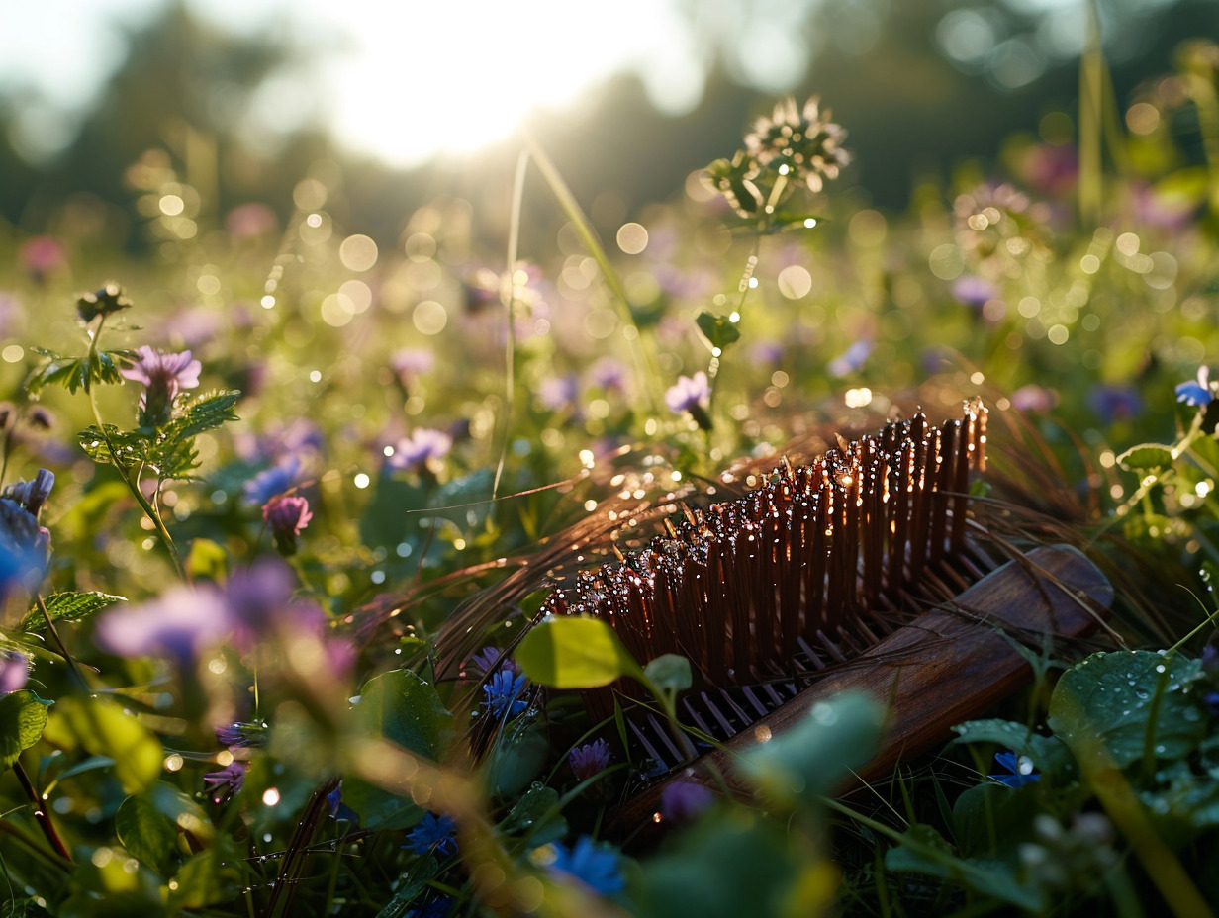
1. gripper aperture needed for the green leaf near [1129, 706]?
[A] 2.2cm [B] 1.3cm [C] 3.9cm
C
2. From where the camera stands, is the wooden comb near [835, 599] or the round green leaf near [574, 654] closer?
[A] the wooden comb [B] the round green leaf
B
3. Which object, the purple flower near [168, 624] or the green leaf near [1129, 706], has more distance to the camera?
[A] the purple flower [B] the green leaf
B
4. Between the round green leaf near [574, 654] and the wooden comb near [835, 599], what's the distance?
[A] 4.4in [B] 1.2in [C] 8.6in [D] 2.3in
A
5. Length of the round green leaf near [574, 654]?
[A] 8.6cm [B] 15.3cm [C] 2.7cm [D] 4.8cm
C
